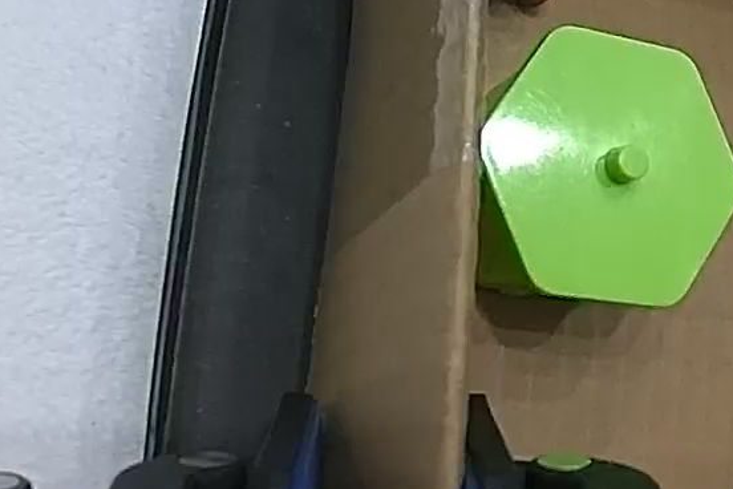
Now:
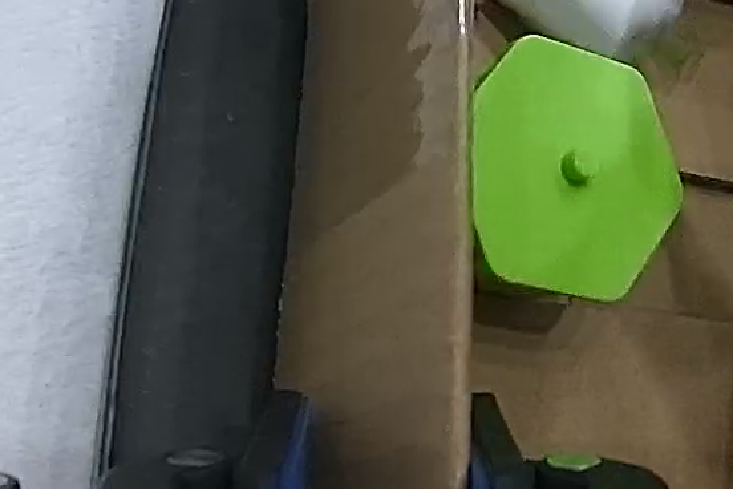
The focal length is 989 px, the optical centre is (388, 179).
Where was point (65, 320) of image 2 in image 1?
[114, 337]
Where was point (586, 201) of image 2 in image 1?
[632, 201]
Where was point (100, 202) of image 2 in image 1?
[149, 215]
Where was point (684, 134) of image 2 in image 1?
out of view
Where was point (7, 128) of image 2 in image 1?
[54, 144]
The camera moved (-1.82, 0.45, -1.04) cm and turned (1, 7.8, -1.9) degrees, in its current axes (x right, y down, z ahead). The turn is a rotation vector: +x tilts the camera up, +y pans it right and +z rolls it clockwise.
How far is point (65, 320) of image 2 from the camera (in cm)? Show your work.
Same point in image 1: (114, 337)
Lens distortion: too large to triangulate
Estimated depth ≈ 21.1 cm
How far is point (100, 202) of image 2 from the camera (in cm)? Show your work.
Same point in image 1: (149, 215)
Lens distortion: too large to triangulate
Estimated depth ≈ 22.5 cm
